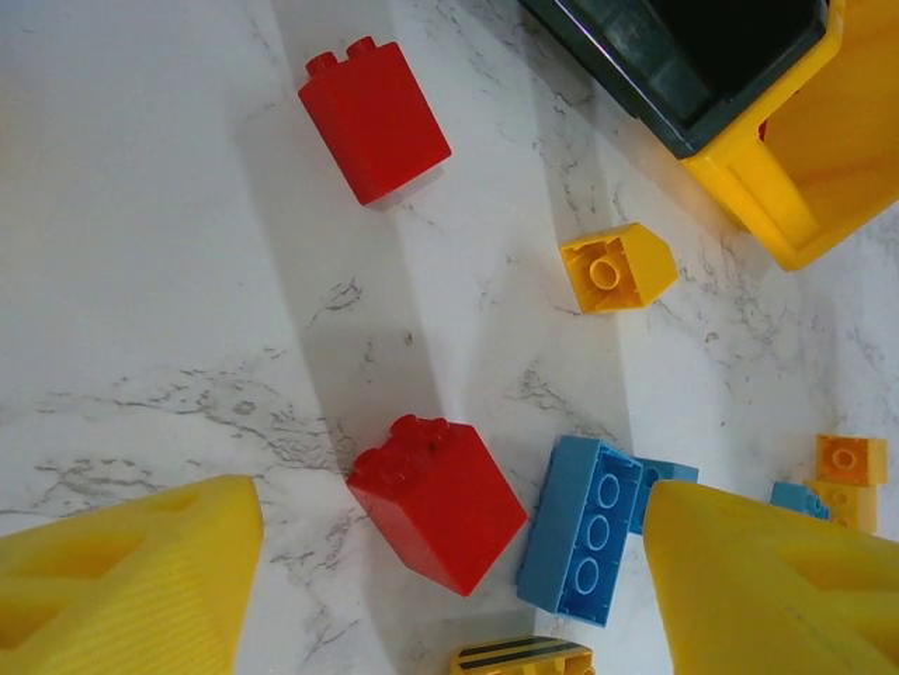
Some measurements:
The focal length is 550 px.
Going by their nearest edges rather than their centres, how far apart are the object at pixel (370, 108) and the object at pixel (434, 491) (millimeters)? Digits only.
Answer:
67
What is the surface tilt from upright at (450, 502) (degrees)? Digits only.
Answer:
89
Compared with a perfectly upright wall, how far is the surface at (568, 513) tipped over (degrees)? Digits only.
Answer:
0
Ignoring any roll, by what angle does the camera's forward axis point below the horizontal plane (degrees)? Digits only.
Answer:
53
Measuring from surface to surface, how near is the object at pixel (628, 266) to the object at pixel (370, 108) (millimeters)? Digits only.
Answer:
71
